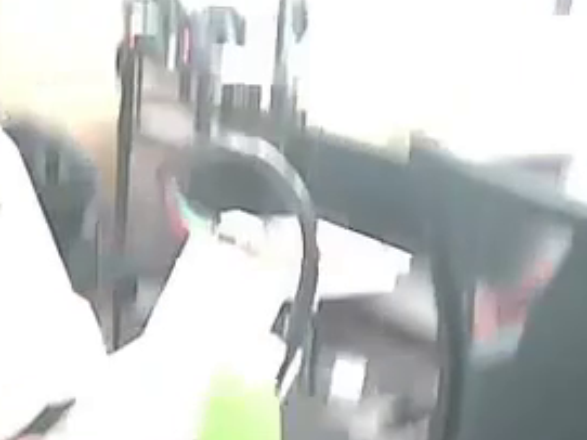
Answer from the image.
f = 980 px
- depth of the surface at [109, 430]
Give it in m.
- The camera is 0.196 m from the surface at [109, 430].
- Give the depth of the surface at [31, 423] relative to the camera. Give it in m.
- 0.188 m, roughly.
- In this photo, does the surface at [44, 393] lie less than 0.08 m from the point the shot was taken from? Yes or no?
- no
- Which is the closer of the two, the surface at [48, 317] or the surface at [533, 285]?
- The surface at [48, 317] is the nearer one.
